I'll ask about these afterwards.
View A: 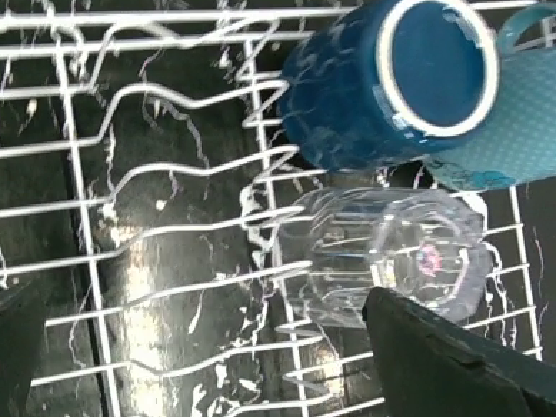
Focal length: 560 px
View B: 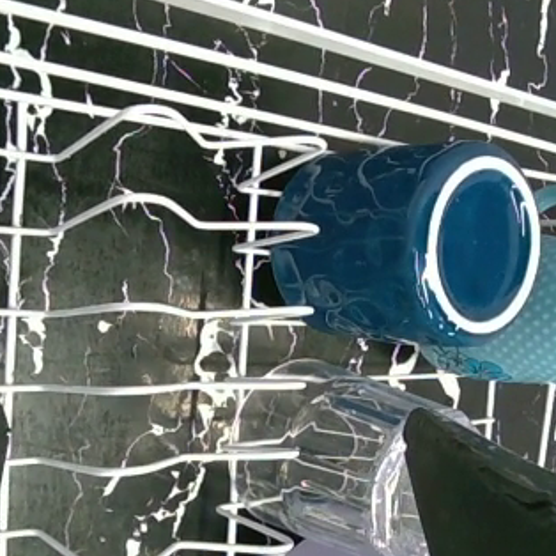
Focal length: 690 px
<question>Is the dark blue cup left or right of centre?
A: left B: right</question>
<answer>B</answer>
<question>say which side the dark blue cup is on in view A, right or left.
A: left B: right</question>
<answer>B</answer>
